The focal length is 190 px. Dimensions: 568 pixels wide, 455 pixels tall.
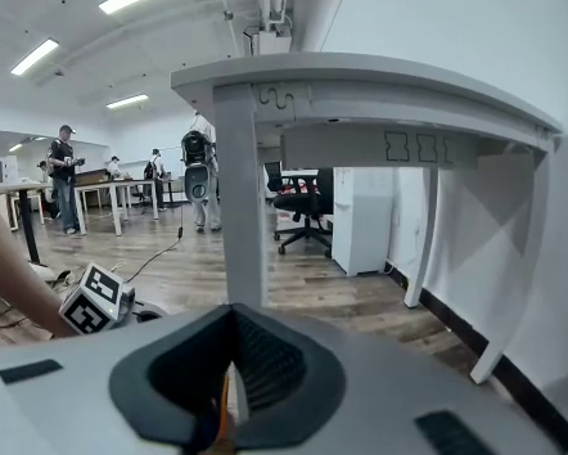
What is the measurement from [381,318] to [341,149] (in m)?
0.793

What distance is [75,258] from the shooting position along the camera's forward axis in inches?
45.29

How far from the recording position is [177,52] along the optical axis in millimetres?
2520

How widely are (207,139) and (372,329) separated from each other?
7.186ft

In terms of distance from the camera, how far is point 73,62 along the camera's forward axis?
1.489 metres

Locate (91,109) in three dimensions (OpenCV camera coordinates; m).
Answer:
(-5.038, -3.226, 3.046)

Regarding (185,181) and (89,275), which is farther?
(185,181)

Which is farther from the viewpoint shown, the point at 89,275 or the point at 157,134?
the point at 157,134

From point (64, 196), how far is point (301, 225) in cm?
336.3

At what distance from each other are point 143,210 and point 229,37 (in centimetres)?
424.8

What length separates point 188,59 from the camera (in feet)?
9.294

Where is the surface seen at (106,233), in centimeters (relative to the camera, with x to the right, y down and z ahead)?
(-245.1, 13.5, 200.1)

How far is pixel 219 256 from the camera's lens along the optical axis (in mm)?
1541

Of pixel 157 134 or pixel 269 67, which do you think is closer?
pixel 269 67

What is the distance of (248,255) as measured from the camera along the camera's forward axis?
0.831 feet

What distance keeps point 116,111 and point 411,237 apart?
6570 millimetres

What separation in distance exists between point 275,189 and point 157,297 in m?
3.723

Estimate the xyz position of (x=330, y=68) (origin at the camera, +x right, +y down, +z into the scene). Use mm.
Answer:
(63, -175, 184)

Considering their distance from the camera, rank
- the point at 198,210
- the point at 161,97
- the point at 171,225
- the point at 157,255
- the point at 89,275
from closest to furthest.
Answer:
1. the point at 89,275
2. the point at 157,255
3. the point at 198,210
4. the point at 171,225
5. the point at 161,97

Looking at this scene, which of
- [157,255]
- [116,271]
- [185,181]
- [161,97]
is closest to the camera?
[116,271]

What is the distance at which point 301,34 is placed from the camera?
2.222 metres

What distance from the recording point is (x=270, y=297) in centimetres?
103.5

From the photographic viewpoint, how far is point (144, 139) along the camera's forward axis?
3.883 meters
